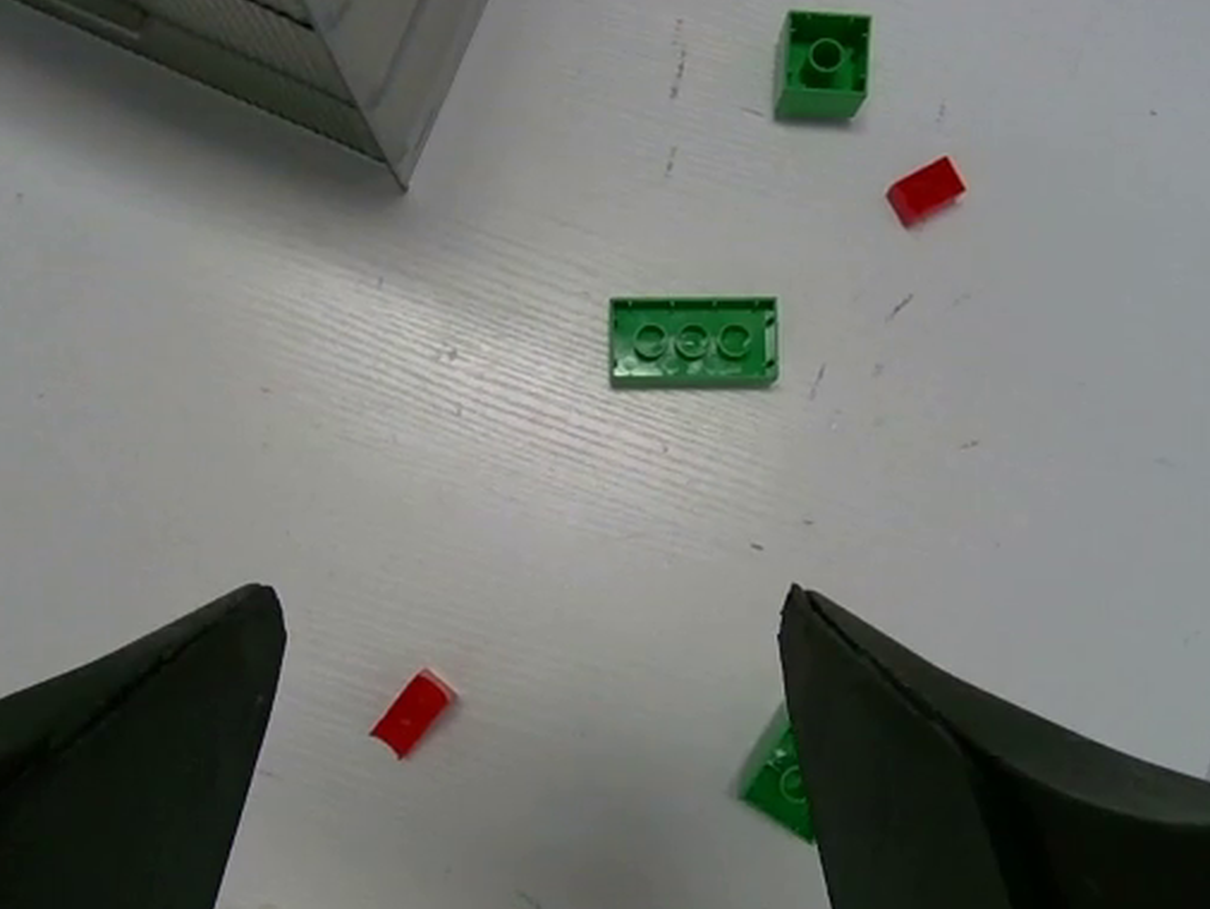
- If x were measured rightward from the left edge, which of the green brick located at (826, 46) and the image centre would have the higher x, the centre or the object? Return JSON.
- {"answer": "the object"}
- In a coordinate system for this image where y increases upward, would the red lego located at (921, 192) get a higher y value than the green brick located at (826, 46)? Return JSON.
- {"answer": "no"}
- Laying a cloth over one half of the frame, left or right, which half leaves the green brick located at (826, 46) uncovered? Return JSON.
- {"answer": "left"}
